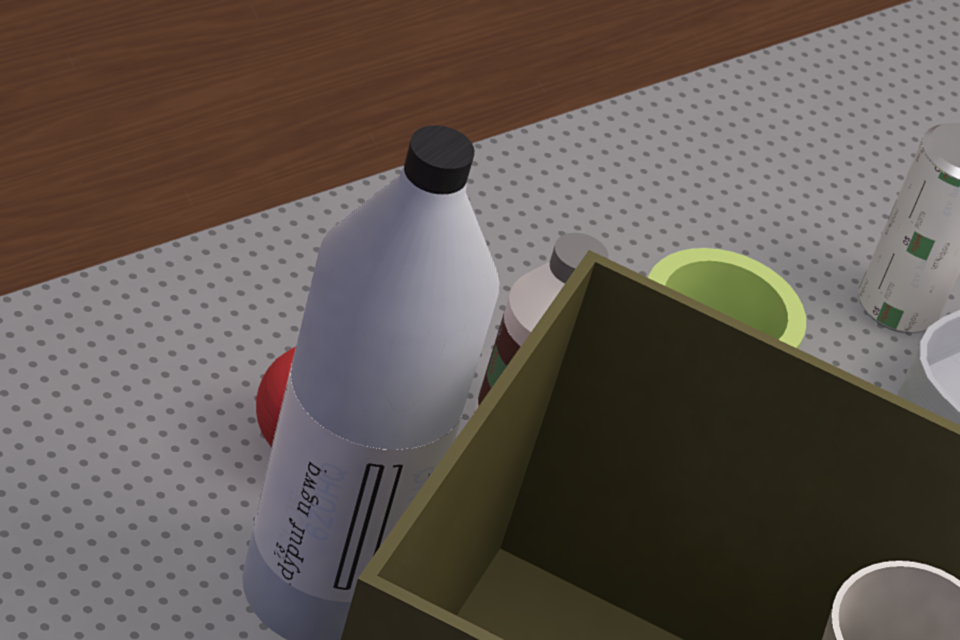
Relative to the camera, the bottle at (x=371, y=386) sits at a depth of 1.30 metres.
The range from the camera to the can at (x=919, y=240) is 1.66 metres.
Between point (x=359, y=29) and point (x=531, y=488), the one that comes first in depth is point (x=531, y=488).
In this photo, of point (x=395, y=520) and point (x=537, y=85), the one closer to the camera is point (x=395, y=520).
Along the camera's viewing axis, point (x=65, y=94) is 2.83 metres out.
